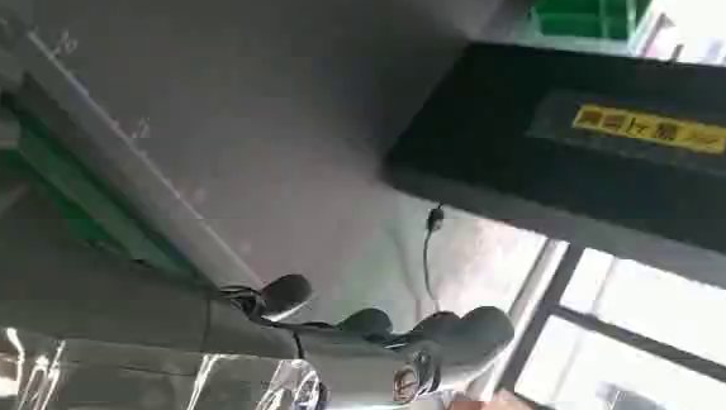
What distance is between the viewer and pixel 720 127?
0.32 metres

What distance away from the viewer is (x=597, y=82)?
0.37m

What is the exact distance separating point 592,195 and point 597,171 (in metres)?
0.02

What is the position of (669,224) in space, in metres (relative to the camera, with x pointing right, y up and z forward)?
(0.172, -0.011, 0.300)

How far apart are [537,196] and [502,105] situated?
87mm

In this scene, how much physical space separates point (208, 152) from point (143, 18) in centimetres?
7.4

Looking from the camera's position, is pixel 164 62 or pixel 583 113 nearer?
pixel 164 62

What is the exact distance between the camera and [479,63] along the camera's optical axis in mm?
430

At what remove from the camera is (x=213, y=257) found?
0.31 metres

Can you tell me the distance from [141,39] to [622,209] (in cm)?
26.9

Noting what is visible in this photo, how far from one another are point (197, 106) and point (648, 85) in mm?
287

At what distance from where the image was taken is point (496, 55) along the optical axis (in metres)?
0.43

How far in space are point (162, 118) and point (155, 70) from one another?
0.02 m

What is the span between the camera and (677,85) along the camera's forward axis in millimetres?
347

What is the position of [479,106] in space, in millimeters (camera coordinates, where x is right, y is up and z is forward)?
(87, 74, 404)

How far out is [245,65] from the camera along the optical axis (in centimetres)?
27.6

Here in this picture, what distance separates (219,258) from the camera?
1.028 ft

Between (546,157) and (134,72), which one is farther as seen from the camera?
(546,157)

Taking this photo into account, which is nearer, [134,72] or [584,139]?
[134,72]

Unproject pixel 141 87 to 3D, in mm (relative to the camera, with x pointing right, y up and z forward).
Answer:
(-95, 51, 237)

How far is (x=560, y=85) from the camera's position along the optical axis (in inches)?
15.17
